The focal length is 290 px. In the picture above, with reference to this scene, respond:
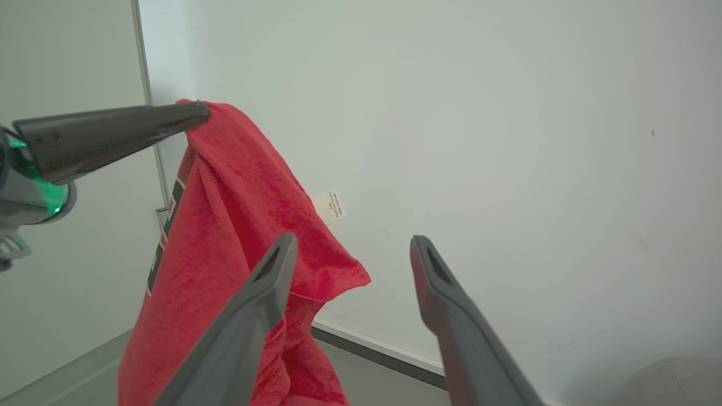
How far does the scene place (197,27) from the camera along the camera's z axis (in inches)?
31.01

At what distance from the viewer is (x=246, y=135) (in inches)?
6.33

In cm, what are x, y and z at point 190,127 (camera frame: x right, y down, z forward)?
(-9.2, -4.0, 15.5)

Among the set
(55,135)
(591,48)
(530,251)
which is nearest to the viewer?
(55,135)

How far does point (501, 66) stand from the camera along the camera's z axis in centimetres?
47.5

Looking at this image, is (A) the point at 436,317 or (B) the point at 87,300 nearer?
(A) the point at 436,317

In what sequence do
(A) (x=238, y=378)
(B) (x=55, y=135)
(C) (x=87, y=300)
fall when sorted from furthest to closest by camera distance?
(C) (x=87, y=300) → (B) (x=55, y=135) → (A) (x=238, y=378)

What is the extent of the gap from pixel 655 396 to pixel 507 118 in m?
0.551

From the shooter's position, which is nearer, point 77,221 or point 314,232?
point 314,232

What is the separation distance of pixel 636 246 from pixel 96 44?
1073 millimetres

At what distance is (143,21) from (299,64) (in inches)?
15.68

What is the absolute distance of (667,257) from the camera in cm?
41.2

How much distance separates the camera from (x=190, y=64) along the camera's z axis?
0.829 m

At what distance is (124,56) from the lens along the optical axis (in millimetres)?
637

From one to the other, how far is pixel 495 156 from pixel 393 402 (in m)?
0.577

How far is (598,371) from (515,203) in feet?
1.145

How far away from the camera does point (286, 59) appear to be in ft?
2.222

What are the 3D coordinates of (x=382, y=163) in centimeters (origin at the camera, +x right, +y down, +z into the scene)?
(4.5, -8.3, 61.6)

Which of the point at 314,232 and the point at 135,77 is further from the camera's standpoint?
the point at 135,77

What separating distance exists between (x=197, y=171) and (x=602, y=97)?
1.738 ft

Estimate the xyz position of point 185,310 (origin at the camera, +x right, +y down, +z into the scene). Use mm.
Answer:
(-91, 56, 142)

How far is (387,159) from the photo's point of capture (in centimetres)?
60.8

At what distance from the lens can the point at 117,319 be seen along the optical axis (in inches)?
25.32
